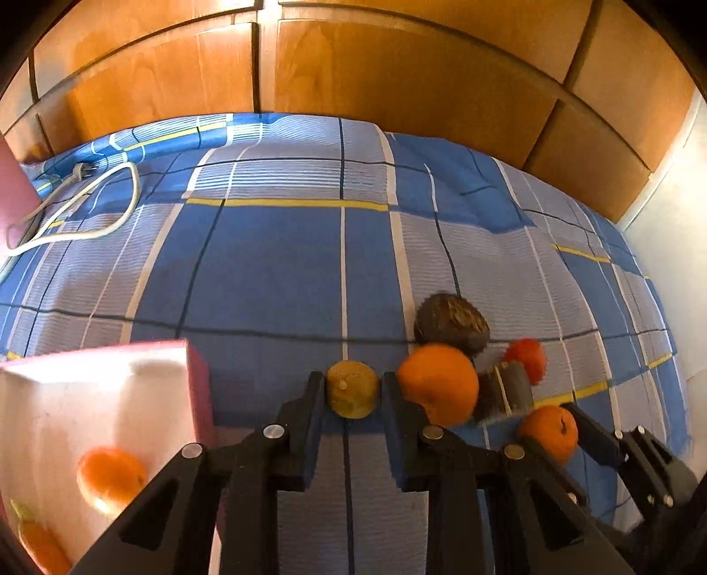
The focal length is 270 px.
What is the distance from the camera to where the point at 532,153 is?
28.9 centimetres

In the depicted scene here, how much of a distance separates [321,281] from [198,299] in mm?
75

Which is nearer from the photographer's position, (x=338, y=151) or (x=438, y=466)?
(x=438, y=466)

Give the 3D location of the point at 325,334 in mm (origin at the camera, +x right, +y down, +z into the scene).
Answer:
(-14, 14, 145)

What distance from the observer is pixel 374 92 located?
9.23 inches

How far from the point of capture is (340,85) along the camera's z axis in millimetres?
226

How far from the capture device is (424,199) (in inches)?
8.15

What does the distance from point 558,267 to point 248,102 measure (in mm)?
365

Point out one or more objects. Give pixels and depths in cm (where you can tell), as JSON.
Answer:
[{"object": "pink-rimmed white tray", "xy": [89, 398]}, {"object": "red tomato", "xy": [528, 358], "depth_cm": 12.8}, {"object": "small yellow-brown fruit", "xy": [352, 389], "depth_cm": 11.1}, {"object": "white cable", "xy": [137, 189]}, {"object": "white wall", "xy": [676, 248]}, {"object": "carrot", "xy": [42, 546]}]

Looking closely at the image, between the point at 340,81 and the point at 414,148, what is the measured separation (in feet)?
0.380

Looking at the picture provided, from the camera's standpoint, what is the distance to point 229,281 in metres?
0.150

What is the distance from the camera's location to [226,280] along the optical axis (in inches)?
5.92

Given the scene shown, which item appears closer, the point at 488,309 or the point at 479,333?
the point at 479,333

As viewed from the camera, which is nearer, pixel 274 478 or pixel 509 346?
pixel 274 478

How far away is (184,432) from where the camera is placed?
0.101 m

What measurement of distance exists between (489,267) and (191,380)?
8.04 inches

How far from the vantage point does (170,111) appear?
0.207 meters

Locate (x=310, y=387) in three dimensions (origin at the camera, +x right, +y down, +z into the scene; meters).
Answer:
(-0.016, 0.031, 0.104)
